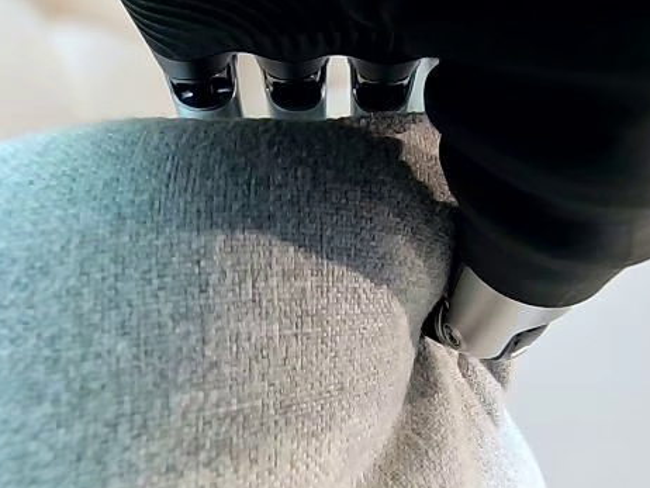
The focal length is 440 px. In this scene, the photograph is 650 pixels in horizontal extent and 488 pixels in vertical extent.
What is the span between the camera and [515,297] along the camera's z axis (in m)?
0.072

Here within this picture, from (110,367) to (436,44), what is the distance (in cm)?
7.2

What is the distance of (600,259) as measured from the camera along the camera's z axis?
0.208 feet

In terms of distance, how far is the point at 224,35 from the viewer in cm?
8.5

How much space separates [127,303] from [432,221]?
5.6 centimetres

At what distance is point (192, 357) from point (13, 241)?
38 mm

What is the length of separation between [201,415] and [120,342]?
0.019 metres

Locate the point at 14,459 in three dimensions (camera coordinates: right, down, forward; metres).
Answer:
(-0.050, 0.035, 0.069)

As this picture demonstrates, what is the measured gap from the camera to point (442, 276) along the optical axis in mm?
81

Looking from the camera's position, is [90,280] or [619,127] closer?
[619,127]

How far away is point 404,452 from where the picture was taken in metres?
0.082

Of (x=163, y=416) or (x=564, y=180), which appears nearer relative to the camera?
(x=564, y=180)

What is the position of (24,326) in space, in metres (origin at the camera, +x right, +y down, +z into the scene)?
(-0.052, 0.014, 0.077)

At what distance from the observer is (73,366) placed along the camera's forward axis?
3.00 inches

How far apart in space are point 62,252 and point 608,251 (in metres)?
0.089

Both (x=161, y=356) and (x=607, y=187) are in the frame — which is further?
(x=161, y=356)

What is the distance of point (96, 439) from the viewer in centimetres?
7.3

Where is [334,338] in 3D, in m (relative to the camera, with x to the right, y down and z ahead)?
(0.002, 0.017, 0.077)

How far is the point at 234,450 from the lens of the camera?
77 mm

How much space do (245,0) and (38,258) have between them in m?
0.057

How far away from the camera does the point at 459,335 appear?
0.302ft
